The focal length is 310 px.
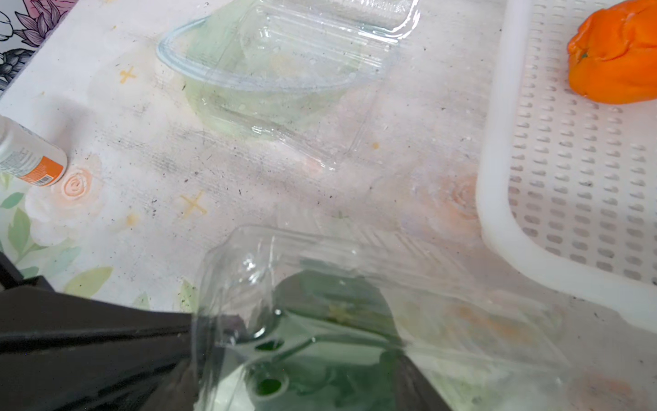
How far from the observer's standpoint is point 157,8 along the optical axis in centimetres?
35.0

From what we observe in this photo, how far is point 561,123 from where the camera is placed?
27.4 centimetres

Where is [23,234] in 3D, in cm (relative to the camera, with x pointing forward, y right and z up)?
(27.0, -30.5, -2.7)

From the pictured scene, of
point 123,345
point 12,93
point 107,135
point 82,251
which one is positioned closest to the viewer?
point 123,345

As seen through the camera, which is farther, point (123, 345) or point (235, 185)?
point (235, 185)

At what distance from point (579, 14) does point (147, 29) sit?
0.448 meters

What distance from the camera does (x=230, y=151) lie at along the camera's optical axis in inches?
11.26

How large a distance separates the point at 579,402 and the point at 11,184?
523 millimetres

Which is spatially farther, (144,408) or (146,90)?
(146,90)

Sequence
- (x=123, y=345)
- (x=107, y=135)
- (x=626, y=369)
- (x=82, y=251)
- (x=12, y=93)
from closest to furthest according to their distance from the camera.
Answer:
(x=123, y=345), (x=626, y=369), (x=82, y=251), (x=107, y=135), (x=12, y=93)

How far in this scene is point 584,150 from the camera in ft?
0.873

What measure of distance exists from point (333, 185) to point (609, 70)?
206 mm

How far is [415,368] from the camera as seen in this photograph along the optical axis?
9.0 cm

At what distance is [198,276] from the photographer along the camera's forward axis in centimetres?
25.3

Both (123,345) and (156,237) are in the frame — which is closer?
(123,345)

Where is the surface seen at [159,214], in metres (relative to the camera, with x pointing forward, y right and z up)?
(0.271, -0.160, -0.008)

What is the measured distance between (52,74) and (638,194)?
583 millimetres

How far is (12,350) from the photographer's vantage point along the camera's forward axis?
0.269 ft

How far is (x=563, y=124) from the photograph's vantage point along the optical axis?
0.273 meters

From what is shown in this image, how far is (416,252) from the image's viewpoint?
9.93 inches

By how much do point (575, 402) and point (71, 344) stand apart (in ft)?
0.937

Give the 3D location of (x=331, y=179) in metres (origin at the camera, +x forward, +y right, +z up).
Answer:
(0.274, 0.001, 0.021)

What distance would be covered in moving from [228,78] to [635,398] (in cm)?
39.4
